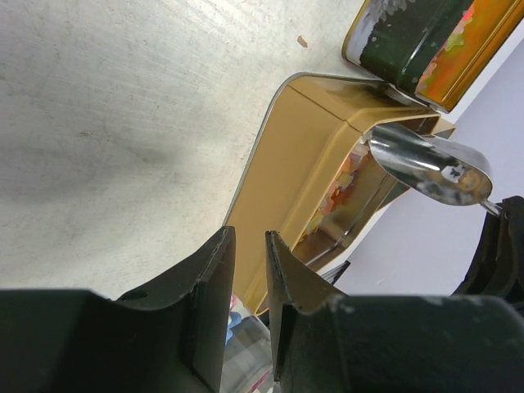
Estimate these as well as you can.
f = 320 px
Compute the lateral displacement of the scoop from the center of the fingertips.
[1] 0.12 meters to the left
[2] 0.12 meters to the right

[2] 0.12 meters to the right

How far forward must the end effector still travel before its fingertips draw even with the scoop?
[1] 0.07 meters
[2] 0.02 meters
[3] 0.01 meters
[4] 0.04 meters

[1] 0.07 meters

